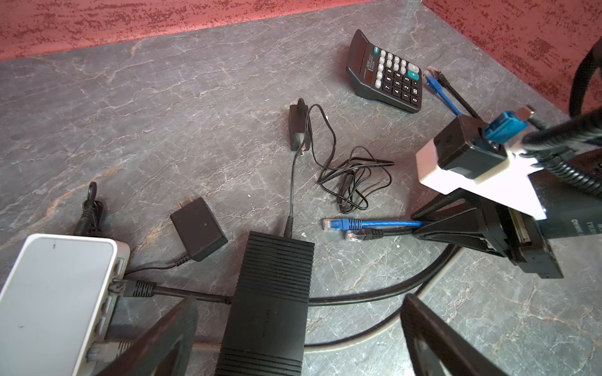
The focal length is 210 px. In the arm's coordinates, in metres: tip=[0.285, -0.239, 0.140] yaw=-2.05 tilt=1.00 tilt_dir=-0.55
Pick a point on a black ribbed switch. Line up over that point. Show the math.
Black ribbed switch: at (271, 300)
Going straight down, the gripper lands at: (284, 314)
Gap right in the image ≈ -0.012 m
Gap up in the image ≈ 0.010 m
Image right, in the arm's axes = (cos(yaw), sin(yaw)) = (cos(-2.05), sin(-2.05)) = (-0.461, -0.887)
Image up, in the arm's axes = (-sin(yaw), cos(yaw)) = (0.887, -0.461)
Move = gap right × image right + gap up × image up = -0.012 × (-0.461, -0.887) + 0.010 × (0.887, -0.461) = (0.014, 0.006) m
New position = tip + move = (0.285, -0.239) + (0.014, 0.006) = (0.299, -0.233) m
Distance to move = √(0.014² + 0.006²) = 0.015 m
Already lined up (within 0.02 m)? 0.015 < 0.02, so yes
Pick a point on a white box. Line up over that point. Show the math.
White box: at (49, 292)
Going straight down, the gripper lands at: (284, 314)
Gap right in the image ≈ -0.187 m
Gap up in the image ≈ 0.015 m
Image right, in the arm's axes = (cos(yaw), sin(yaw)) = (cos(-2.05), sin(-2.05)) = (-0.461, -0.887)
Image up, in the arm's axes = (-sin(yaw), cos(yaw)) = (0.887, -0.461)
Move = gap right × image right + gap up × image up = -0.187 × (-0.461, -0.887) + 0.015 × (0.887, -0.461) = (0.100, 0.159) m
New position = tip + move = (0.285, -0.239) + (0.100, 0.159) = (0.385, -0.080) m
Distance to move = √(0.100² + 0.159²) = 0.188 m
Already lined up (within 0.02 m)? 0.188 ≥ 0.02, so no
